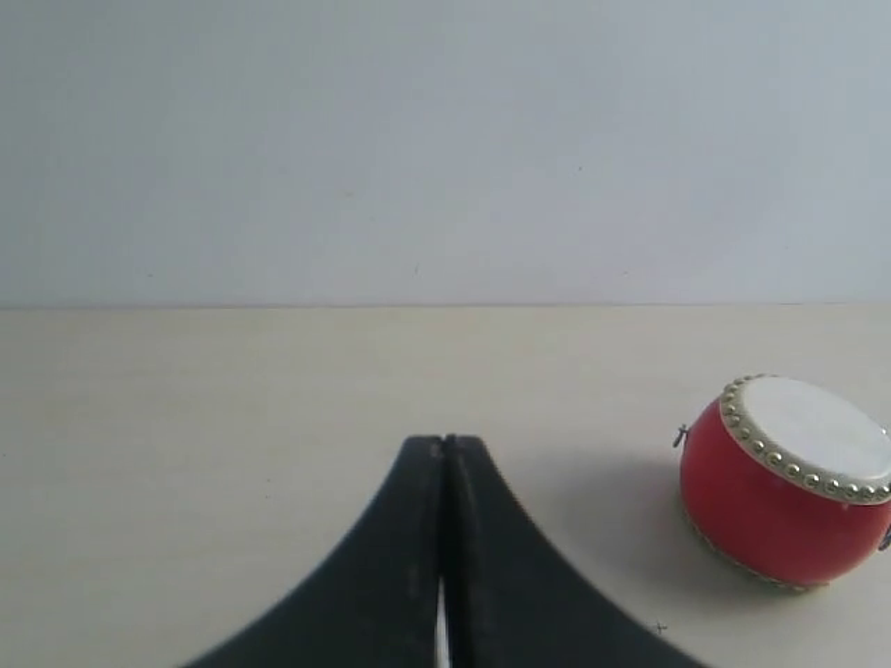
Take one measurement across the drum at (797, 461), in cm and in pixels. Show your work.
Physical size ≈ 14.1 cm
Opposite edges: (739, 565), (835, 396)
Size in the image = √((835 - 739)² + (565 - 396)²) = 194 px
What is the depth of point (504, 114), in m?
0.61
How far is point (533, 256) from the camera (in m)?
0.72
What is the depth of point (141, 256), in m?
0.61
